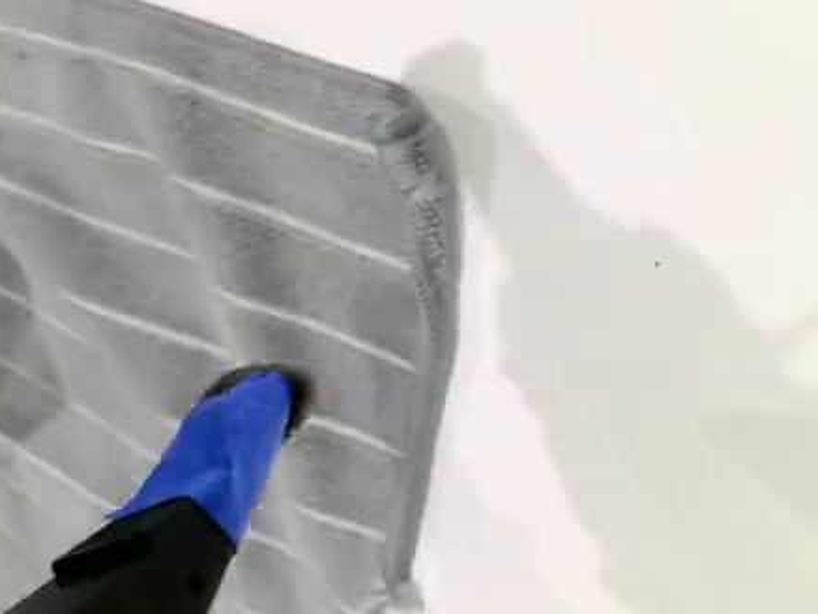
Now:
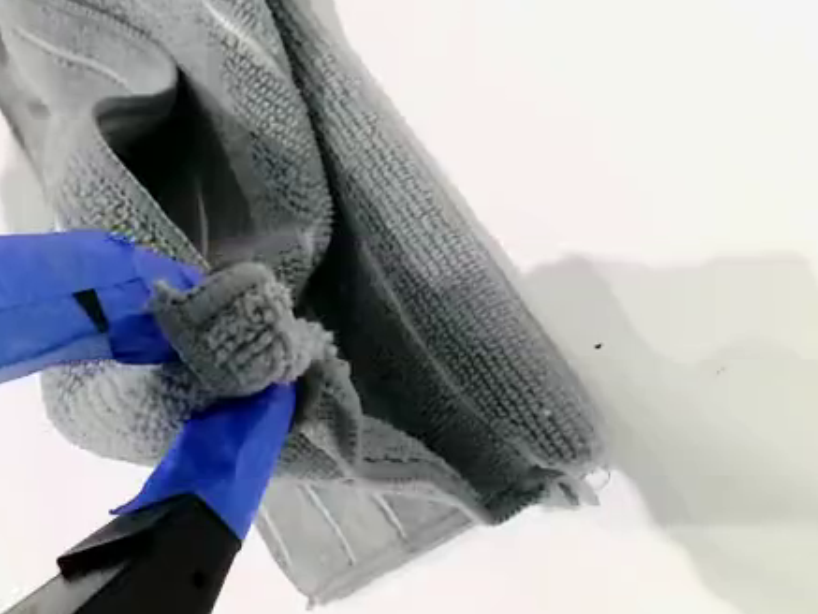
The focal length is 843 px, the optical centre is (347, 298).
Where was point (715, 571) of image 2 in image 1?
out of view
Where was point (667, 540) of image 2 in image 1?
out of view
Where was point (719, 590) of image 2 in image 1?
out of view
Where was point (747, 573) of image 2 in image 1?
out of view
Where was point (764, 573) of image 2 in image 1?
out of view
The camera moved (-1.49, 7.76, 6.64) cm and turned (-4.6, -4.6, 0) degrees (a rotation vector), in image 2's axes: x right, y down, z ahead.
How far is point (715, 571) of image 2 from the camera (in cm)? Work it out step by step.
In image 1: out of view, so can't triangulate
Estimated depth ≈ 17.8 cm
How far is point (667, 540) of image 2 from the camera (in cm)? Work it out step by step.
In image 1: out of view, so can't triangulate
Estimated depth ≈ 18.2 cm
